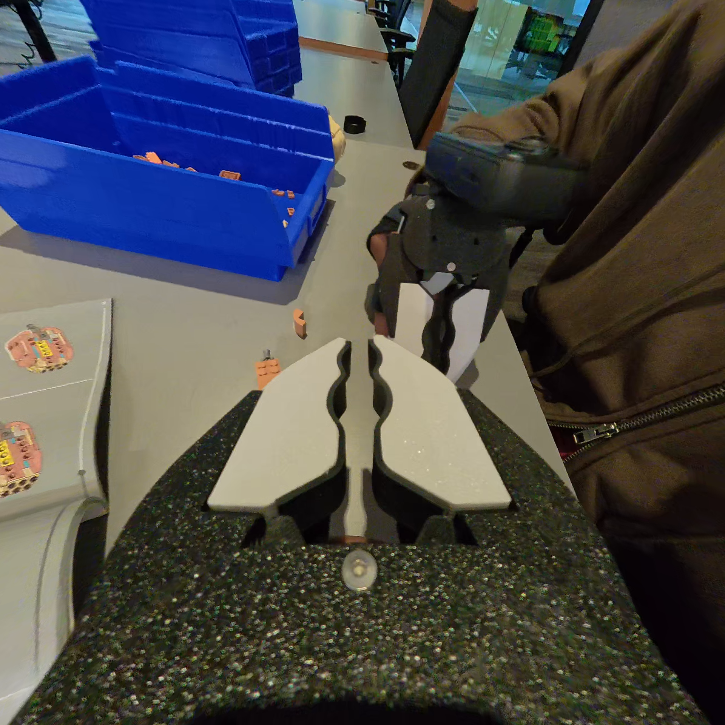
Camera-to-point at [629, 202] range? Answer in inches.
Around 10.0 inches.
Could you check if the point at [359, 3] is closer to the camera than 70 inches?
Nope.
what is distance of the point at [569, 424] to the camera
Answer in inches.
I'd say 10.4 inches.
Give the depth of the point at [414, 269] relative to the camera. Answer in inches.
Maybe 8.4 inches.
From this vantage point, how far off is the point at [168, 474]? Answer in inches.
Somewhere near 2.8 inches.
What's the depth of the point at [41, 631] in this frame? Answer in inches.
That's 5.1 inches.
I'd like the distance from the camera to the point at [719, 548]. Answer in inches.
6.8 inches.
